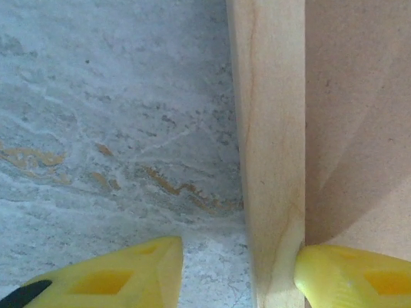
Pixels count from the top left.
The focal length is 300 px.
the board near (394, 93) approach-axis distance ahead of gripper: 1.2 cm
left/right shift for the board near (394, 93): 4.0 cm to the right
